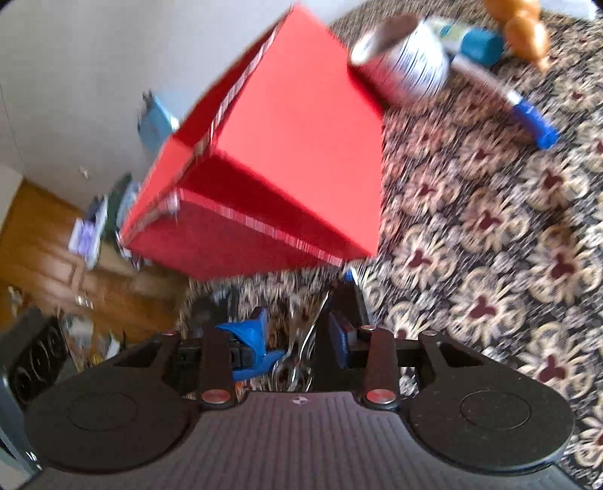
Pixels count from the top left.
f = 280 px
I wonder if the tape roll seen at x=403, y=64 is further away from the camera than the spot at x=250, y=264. no
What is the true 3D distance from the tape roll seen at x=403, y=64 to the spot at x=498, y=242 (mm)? 151
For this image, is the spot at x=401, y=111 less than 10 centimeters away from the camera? no
